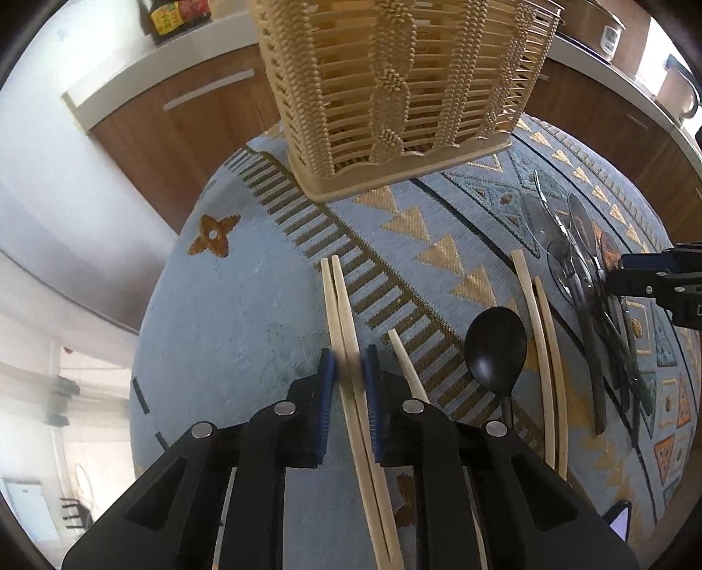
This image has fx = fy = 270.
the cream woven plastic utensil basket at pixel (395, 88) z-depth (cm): 10.2
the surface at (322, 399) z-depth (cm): 8.6
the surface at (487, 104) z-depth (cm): 12.7
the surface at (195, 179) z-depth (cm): 39.7
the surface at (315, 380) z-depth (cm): 9.7
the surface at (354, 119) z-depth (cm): 11.6
